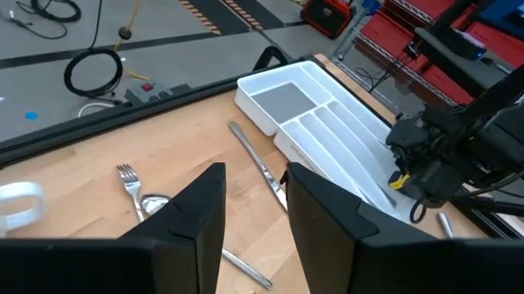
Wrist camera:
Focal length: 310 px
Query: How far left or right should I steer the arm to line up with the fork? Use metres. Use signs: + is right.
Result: -0.145
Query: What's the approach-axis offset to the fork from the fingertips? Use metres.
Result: 0.271
